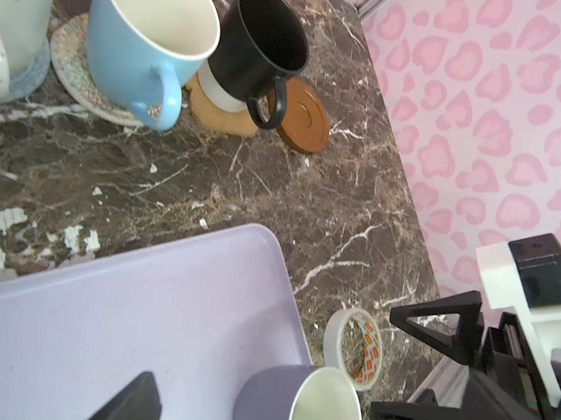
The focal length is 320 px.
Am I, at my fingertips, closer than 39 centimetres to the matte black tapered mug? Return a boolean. True
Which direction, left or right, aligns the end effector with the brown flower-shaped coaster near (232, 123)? That's left.
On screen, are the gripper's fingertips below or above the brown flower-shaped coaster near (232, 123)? The gripper's fingertips appear below the brown flower-shaped coaster near (232, 123) in the shot.
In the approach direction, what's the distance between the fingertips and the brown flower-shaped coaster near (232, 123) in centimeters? 31.9 centimetres more.
